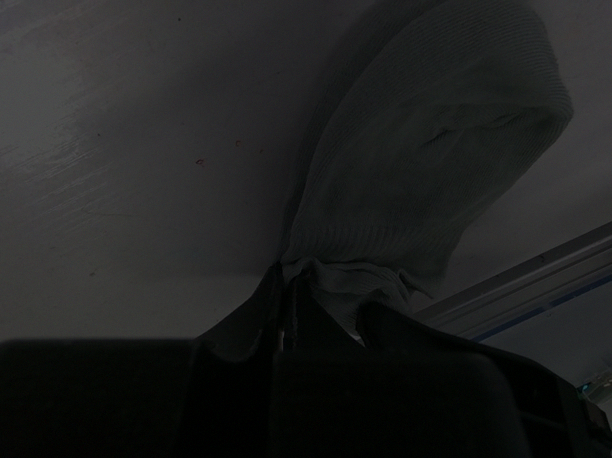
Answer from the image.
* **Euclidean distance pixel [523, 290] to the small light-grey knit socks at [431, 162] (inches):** 6.6
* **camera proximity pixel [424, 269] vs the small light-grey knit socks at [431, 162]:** small light-grey knit socks at [431, 162]
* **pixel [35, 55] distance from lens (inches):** 3.0
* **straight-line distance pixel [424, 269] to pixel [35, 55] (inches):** 6.1
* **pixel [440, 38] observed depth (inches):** 3.7
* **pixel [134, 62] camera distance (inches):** 3.3
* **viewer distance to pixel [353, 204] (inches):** 5.3
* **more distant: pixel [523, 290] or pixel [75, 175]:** pixel [523, 290]
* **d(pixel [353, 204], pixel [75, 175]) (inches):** 3.4
